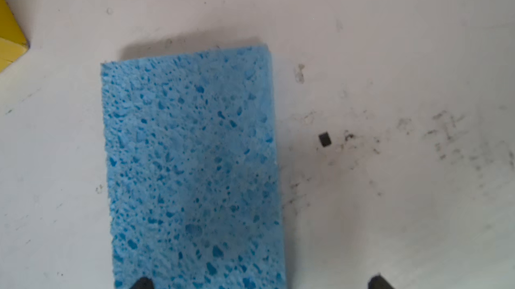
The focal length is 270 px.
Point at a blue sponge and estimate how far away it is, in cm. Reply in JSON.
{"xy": [188, 107], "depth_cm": 10.9}
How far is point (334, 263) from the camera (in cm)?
11.9
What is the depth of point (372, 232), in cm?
11.7
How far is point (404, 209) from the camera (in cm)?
11.5
